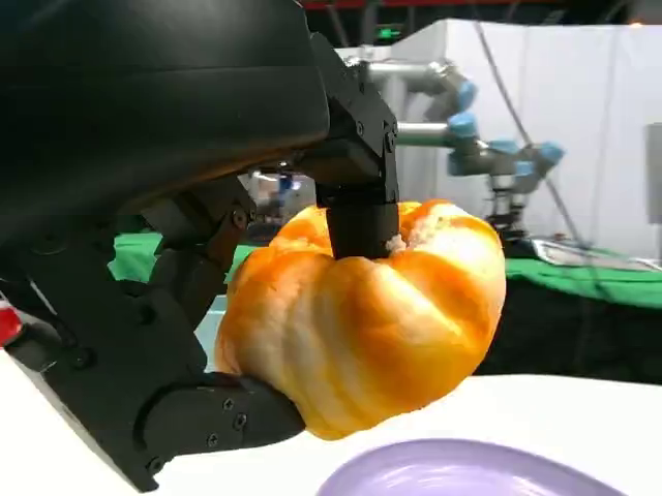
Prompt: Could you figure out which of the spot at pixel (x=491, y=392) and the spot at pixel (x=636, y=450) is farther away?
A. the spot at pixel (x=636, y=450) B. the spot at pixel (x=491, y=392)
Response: B

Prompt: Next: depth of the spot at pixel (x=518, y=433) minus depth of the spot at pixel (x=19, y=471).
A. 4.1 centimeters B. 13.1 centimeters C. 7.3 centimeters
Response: C

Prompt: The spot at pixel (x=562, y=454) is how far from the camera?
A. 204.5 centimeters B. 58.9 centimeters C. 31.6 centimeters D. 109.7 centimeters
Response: C

